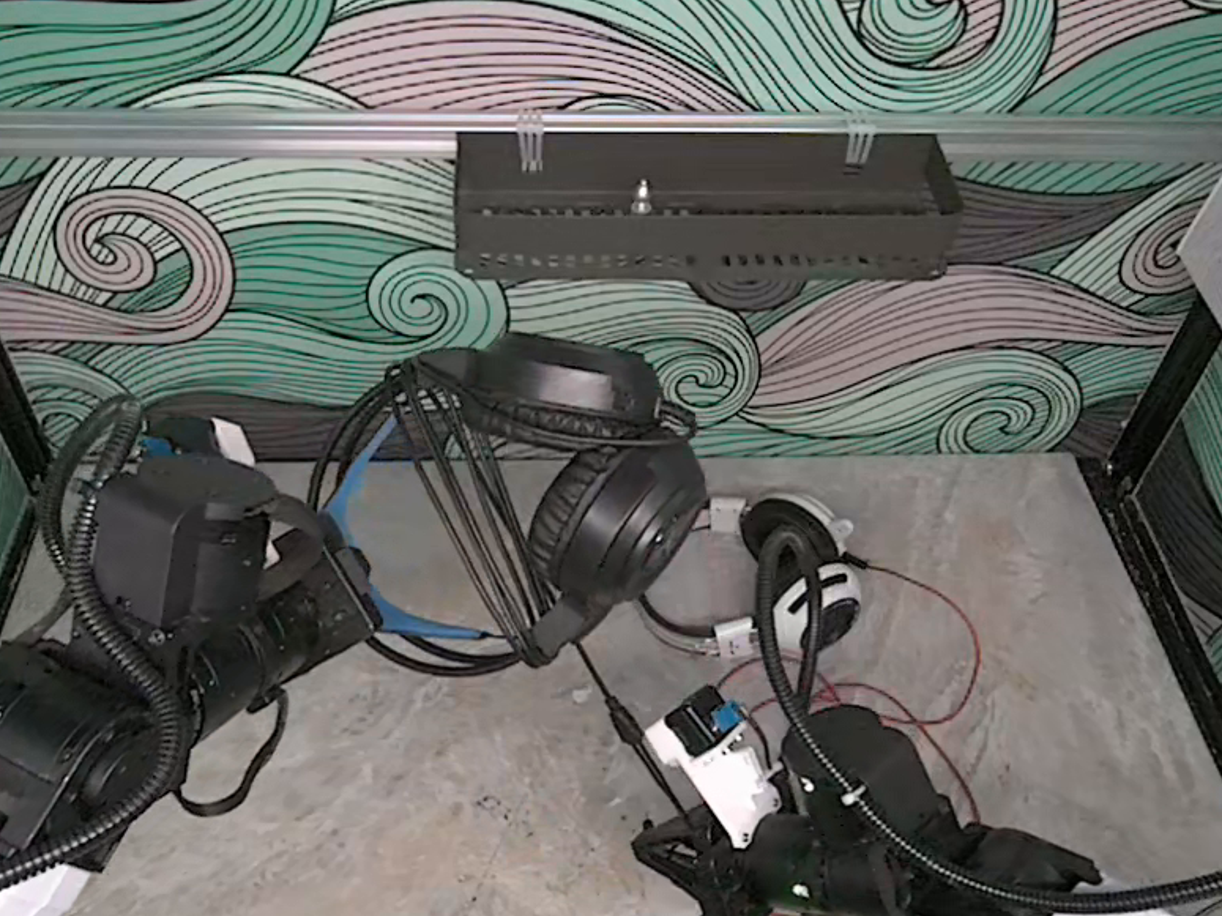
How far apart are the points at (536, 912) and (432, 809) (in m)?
0.127
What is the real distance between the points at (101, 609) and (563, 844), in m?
0.576
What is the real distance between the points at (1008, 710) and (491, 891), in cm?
50.2
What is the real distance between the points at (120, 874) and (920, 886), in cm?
64.2
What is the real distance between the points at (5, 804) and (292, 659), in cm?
16.8
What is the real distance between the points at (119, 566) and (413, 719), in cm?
60.7
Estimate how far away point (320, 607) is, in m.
0.581
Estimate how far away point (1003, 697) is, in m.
1.066
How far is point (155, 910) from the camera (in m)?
0.923
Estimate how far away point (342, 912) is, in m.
0.925
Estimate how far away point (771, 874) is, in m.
0.683
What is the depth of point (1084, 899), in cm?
55.7
